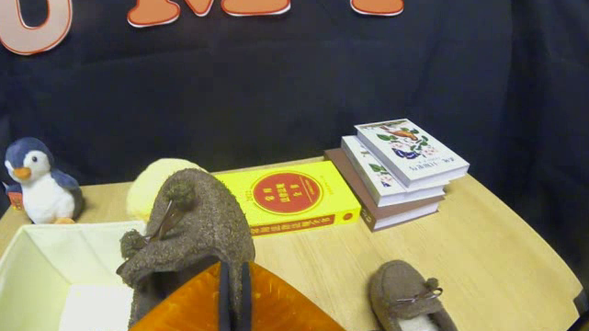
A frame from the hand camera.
| pixel <286, 90> to pixel <147, 214> depth separation (cm) | 25.7 |
| pixel <438, 309>/pixel <335, 269> farther from lens | pixel <335, 269> |
| true distance pixel <335, 285> to pixel <49, 78> (cm) | 79.6 |
| point-to-point distance pixel <335, 269>–pixel <438, 309> (cm) | 18.7 |
| pixel <335, 285> depth (from camera) (cm) | 41.6 |
| pixel <72, 245> or pixel <49, 78> nearer camera | pixel <72, 245> |
| direct distance pixel <286, 90>–pixel <72, 245> (cm) | 56.8 |
